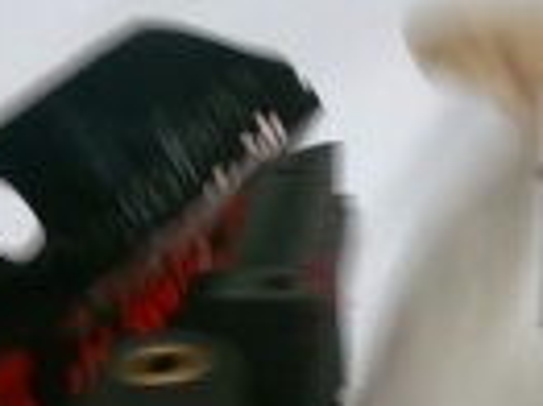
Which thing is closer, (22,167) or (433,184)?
(22,167)

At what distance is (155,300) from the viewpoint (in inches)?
3.82

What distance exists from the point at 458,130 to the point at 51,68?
17.9cm

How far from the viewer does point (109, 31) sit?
430 mm

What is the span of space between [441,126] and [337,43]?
7.9 centimetres

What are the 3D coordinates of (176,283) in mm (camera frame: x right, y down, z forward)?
(-10, 9, 99)

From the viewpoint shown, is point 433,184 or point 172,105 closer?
point 172,105

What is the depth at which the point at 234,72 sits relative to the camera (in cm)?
11.5

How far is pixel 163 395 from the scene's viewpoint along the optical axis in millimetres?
69

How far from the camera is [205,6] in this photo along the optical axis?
448 millimetres

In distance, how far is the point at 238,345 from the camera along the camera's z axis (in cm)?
8.0

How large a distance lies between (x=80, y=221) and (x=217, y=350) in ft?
0.125

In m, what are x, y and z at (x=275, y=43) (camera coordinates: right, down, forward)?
(0.003, -0.074, 0.419)

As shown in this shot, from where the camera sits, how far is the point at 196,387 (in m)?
0.070

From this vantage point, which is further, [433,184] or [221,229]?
[433,184]

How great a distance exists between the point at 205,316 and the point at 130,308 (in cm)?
2.2

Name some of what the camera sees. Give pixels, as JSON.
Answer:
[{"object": "packet", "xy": [478, 383]}]

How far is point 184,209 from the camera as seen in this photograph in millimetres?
101
